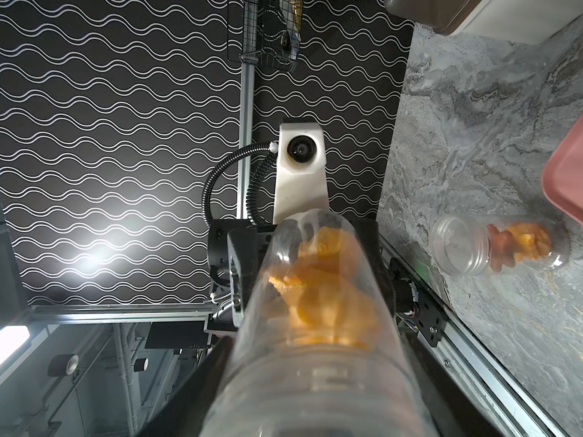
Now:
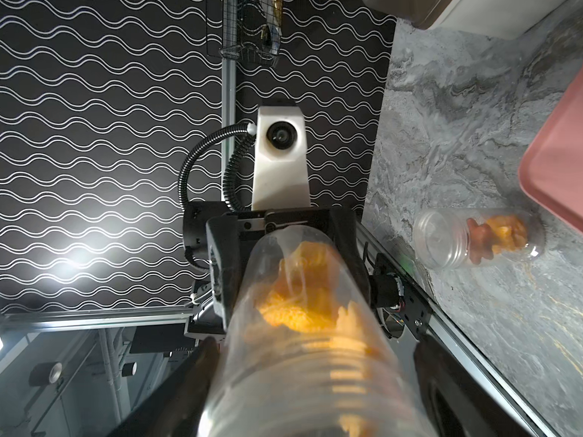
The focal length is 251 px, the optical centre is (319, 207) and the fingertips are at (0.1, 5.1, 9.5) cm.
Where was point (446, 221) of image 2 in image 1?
[467, 227]
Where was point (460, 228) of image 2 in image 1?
[481, 234]
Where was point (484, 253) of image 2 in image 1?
[506, 260]
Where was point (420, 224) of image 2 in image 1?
[438, 229]
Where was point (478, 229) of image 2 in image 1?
[499, 236]
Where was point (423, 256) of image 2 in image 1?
[441, 262]
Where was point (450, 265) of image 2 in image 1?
[470, 272]
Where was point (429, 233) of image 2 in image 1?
[447, 239]
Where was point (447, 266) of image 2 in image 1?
[466, 273]
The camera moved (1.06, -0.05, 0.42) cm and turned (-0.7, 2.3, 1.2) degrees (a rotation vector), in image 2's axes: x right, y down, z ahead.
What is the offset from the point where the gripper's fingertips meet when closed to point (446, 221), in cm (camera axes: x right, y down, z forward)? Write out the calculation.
In image 1: (467, 227)
Lens distortion: small
With the camera's turn undone = (467, 227) rotated by (0.7, -2.3, -1.2) degrees = (454, 221)
Shift in x = 454 - 446 = 8 px, too small to triangulate
Estimated depth ≈ 26.7 cm
Right of the camera ≈ 13.5 cm
Down from the camera ≈ 1.3 cm
Offset = (right, down, depth) - fingertips = (13.5, 1.3, 26.7) - (0.1, 5.1, 9.5) = (13.4, -3.8, 17.2) cm
Would closing now pinch that exact spot? no
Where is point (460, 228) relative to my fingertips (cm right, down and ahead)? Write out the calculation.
In image 1: (481, 234)
Lens distortion: small
With the camera's turn undone = (481, 234) rotated by (0.7, -2.3, -1.2) degrees = (467, 227)
Shift in x = 467 - 460 = 7 px, too small to triangulate
Estimated depth ≈ 25.8 cm
Right of the camera ≈ 14.5 cm
Down from the camera ≈ 2.0 cm
Offset = (right, down, depth) - fingertips = (14.5, 2.0, 25.8) - (0.1, 5.1, 9.5) = (14.4, -3.1, 16.3) cm
Would closing now pinch that exact spot? no
